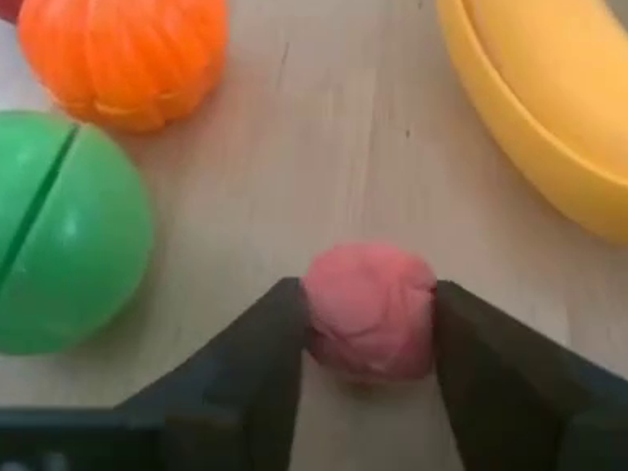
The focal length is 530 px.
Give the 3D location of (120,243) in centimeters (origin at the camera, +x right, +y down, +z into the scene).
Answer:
(-3.8, 0.2, 10.3)

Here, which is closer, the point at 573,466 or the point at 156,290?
the point at 573,466

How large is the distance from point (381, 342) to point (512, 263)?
0.143 feet

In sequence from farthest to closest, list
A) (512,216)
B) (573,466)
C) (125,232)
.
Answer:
1. (512,216)
2. (125,232)
3. (573,466)

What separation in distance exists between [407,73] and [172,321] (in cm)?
9.2

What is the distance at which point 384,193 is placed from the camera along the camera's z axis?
5.22 inches

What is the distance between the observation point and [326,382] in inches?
4.46

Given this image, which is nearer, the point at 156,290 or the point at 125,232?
the point at 125,232

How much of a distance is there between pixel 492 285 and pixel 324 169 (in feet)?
0.167

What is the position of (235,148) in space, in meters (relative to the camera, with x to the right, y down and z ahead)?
(-0.021, -0.024, 0.143)

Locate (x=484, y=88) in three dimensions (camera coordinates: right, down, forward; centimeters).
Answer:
(3.9, -3.3, 11.8)

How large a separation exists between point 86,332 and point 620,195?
0.105 meters

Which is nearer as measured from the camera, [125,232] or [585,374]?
[585,374]

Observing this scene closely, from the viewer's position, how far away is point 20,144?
0.312 feet

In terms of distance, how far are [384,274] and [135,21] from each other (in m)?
0.083

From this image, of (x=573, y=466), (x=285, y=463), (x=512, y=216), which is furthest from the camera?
(x=512, y=216)

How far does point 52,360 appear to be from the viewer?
0.402 ft

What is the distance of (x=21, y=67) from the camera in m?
0.165

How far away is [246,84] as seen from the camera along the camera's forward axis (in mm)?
152

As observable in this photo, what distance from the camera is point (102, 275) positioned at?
10.0 centimetres

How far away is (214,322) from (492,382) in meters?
0.066

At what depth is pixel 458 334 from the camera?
0.092m

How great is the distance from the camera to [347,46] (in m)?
0.154
